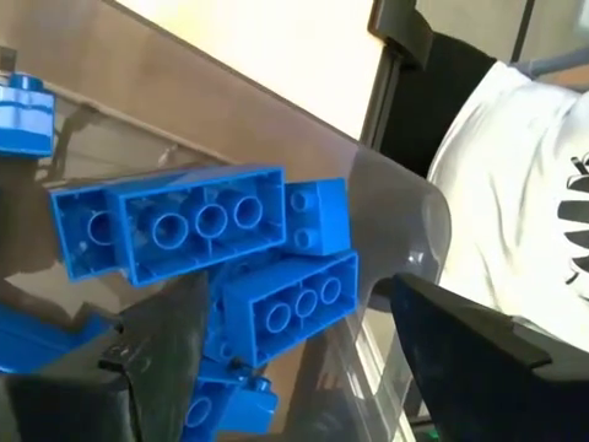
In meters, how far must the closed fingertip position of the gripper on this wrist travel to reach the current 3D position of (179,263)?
0.05

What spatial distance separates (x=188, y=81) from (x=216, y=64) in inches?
0.69

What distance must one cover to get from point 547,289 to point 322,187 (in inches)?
20.09

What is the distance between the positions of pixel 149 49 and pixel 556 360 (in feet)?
0.57

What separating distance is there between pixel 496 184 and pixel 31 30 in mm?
602

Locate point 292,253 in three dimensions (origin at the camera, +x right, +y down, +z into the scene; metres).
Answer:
(-0.001, 0.015, 0.182)

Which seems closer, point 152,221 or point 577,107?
point 152,221

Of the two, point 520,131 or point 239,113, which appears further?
point 520,131

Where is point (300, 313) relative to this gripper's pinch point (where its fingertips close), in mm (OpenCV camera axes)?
(2, 20, 62)

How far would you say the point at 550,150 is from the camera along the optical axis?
22.04 inches

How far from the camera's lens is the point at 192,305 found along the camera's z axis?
9.0cm

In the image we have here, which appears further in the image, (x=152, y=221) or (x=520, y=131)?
(x=520, y=131)

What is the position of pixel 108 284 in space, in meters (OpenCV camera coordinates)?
(-0.082, 0.028, 0.169)

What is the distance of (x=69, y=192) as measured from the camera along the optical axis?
12.8 cm

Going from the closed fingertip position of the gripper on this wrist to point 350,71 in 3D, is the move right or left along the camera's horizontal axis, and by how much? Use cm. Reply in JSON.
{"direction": "right", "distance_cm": 3.2}

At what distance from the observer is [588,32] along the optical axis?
588mm

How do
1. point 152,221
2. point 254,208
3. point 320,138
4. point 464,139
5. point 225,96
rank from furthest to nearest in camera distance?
point 464,139, point 320,138, point 225,96, point 254,208, point 152,221

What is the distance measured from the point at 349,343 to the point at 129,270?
5.13 inches

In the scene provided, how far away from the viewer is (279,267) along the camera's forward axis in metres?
0.18

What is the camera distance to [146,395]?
64 mm

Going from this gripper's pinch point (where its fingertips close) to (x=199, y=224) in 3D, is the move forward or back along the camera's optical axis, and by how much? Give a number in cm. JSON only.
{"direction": "forward", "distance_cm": 3.4}

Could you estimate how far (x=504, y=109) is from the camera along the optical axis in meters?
0.63

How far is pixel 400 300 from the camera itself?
102 millimetres

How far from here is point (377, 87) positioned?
0.839 ft

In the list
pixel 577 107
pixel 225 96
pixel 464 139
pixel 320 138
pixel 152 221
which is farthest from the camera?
pixel 464 139

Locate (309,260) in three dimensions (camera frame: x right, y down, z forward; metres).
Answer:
(0.006, 0.018, 0.180)
